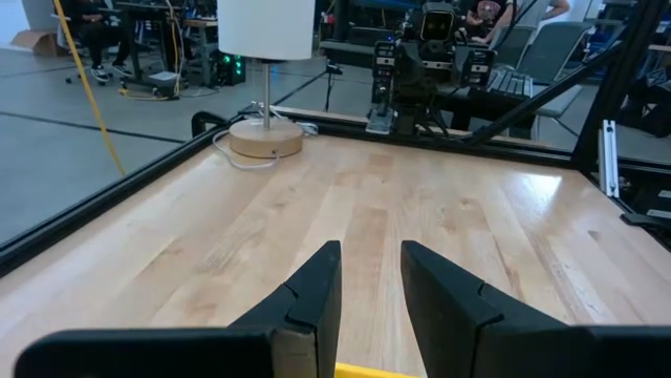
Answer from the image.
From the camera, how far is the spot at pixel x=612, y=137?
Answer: 61.8 centimeters.
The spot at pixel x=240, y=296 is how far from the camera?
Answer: 32.0 centimeters from the camera.
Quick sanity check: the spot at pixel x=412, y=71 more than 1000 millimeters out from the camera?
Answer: no
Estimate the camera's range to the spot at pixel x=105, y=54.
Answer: The depth is 458.0 centimeters.
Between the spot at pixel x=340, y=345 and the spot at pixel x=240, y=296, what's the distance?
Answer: approx 10.6 centimeters
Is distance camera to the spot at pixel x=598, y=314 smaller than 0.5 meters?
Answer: yes
